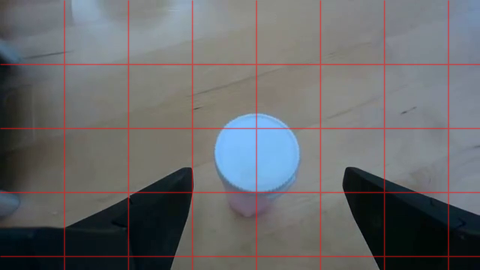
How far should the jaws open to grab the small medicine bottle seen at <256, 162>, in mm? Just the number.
26
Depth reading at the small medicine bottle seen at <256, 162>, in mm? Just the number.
73
